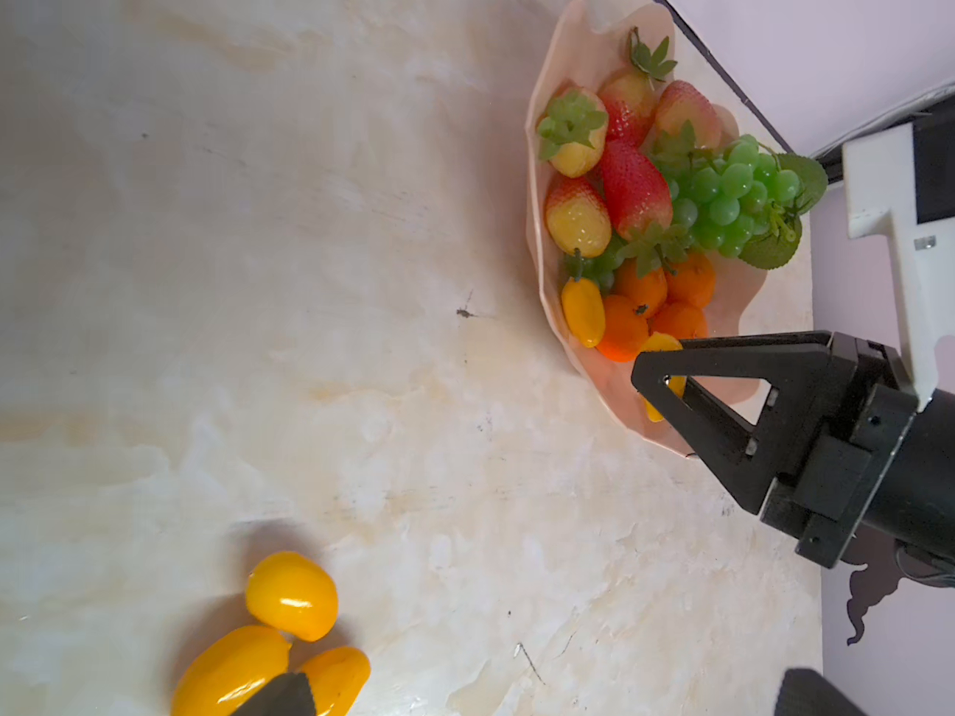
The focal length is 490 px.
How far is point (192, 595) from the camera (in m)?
0.18
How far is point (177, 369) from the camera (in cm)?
17.6
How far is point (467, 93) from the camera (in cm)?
27.3
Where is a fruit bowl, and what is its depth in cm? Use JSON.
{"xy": [585, 60], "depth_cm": 27.3}
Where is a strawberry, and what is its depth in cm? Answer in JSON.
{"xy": [683, 105], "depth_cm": 28.3}
